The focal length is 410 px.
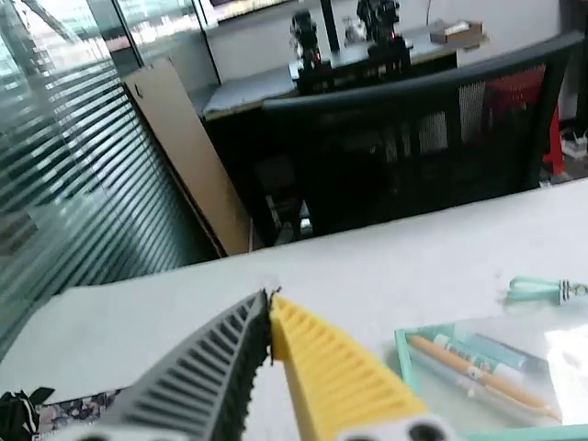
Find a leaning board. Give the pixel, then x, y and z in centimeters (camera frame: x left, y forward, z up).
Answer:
(189, 152), at (31.1, 122.1, 20.2)

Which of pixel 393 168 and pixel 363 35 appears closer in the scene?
pixel 393 168

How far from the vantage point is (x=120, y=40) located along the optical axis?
3.591 feet

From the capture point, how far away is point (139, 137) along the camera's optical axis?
1.06 metres

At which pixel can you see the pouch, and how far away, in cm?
(488, 367), 38.8 cm

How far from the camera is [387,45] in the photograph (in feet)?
4.04

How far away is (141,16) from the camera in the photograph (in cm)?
122.6

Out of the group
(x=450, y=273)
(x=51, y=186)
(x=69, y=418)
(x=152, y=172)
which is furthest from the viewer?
(x=152, y=172)

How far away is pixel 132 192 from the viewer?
1.00m

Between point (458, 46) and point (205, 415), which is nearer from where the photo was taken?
point (205, 415)

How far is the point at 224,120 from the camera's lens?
1562 mm

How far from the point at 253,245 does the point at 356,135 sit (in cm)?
92.6

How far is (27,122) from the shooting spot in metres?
0.72

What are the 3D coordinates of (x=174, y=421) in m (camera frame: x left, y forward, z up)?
(0.025, 0.085, -0.041)

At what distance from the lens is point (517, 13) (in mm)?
1919

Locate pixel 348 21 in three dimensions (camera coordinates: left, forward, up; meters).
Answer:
(-0.206, 1.602, 0.769)

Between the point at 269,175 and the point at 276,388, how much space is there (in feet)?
4.34

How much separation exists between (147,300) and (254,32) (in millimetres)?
1540

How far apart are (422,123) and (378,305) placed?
0.30m
